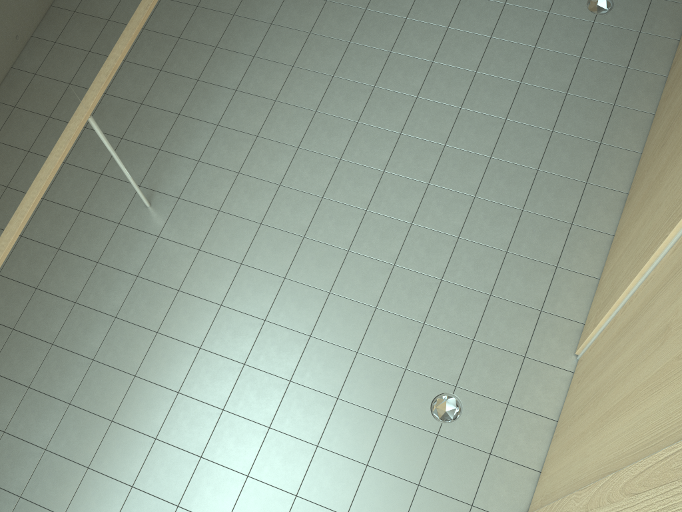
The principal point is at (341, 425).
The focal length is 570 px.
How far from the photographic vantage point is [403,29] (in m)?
4.17

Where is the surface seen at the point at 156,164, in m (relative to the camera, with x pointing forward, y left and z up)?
(4.07, 1.33, 1.88)

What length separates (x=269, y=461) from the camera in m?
3.42

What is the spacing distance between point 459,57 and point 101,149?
2.68m

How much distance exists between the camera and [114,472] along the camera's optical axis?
11.5 feet

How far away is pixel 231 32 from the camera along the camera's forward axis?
14.2 feet

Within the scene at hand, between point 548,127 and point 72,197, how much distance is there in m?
3.36

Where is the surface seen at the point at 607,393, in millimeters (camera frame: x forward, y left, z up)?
(2391, -1125, 135)

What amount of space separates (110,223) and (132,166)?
473 millimetres

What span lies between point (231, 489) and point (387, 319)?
1436mm

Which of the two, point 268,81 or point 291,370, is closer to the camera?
point 291,370

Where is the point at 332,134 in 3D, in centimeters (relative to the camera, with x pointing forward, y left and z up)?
(399, 6, 205)

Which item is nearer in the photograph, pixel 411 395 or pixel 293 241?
pixel 411 395

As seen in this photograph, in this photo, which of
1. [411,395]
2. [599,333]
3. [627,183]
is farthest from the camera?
[627,183]

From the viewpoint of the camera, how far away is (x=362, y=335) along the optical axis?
3574mm

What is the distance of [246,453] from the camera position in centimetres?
345

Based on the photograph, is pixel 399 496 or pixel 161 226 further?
pixel 161 226

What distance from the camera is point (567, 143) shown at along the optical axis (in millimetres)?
3785

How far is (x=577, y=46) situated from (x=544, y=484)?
3.18 metres

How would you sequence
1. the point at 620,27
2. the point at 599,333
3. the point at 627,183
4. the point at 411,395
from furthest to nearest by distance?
the point at 620,27 > the point at 627,183 > the point at 411,395 > the point at 599,333

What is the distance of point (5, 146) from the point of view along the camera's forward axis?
13.9 ft

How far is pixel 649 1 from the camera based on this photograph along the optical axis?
4.02 m

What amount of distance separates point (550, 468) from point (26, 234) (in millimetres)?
3842
